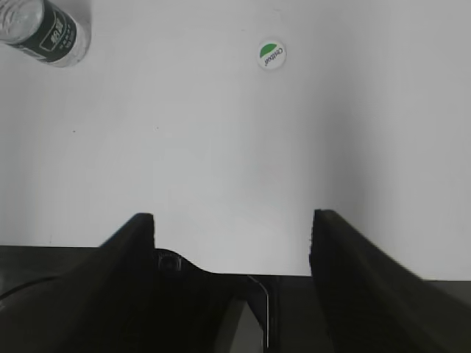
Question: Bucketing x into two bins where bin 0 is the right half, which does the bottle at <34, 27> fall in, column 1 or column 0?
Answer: column 1

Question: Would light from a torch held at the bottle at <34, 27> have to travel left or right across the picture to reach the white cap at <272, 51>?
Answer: right

